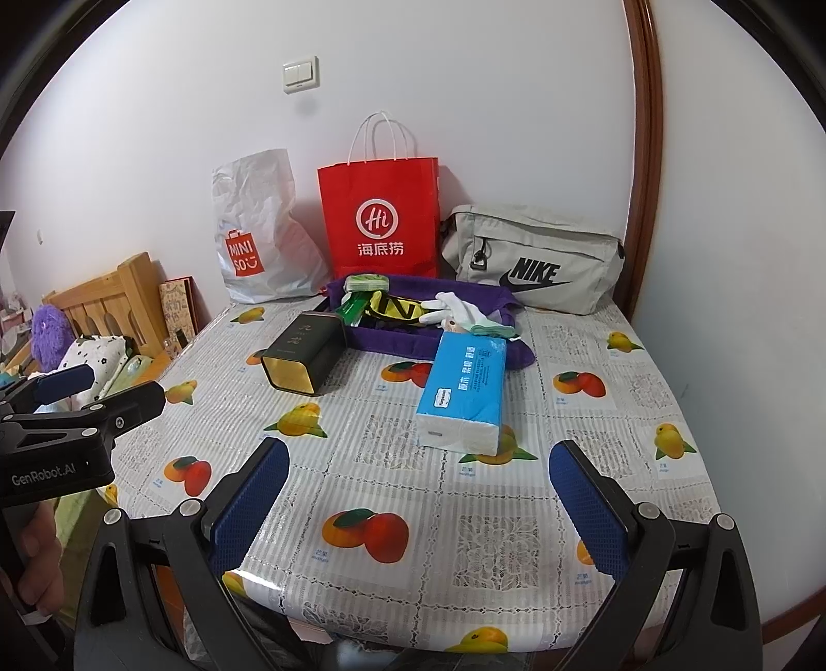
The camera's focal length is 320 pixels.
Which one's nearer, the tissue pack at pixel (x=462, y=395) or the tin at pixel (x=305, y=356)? The tissue pack.
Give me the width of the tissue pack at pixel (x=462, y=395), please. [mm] 85 mm.
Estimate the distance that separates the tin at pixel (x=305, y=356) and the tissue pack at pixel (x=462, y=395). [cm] 20.6 cm.
